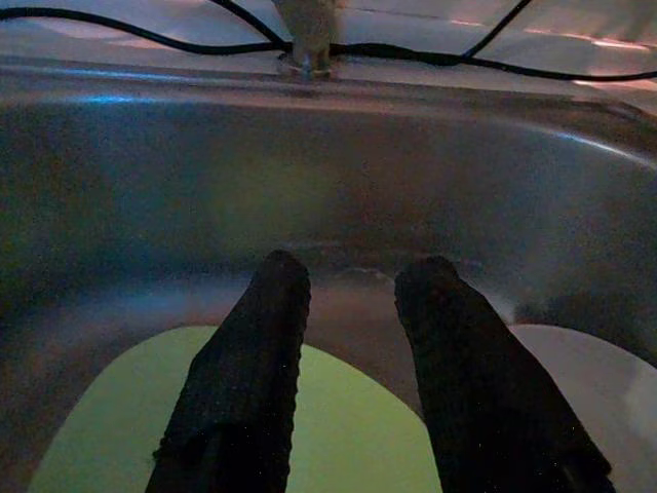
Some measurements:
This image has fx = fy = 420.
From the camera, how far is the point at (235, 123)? 0.265 metres.
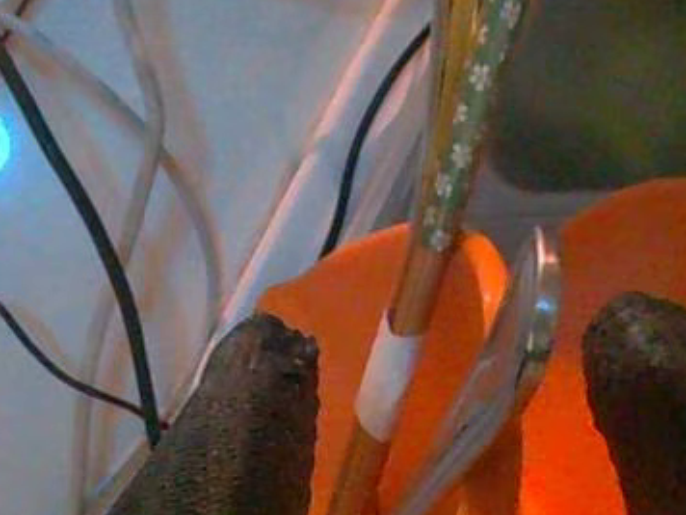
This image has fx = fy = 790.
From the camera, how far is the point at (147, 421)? 0.367 metres.
